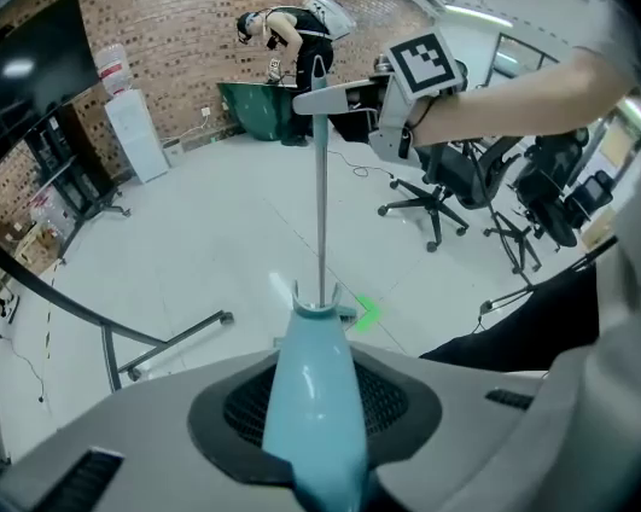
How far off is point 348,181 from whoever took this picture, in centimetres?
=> 136.1
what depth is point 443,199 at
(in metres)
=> 0.991
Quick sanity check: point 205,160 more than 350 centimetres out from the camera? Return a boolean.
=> false
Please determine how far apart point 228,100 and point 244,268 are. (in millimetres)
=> 1711
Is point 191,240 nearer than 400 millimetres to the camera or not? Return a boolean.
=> false
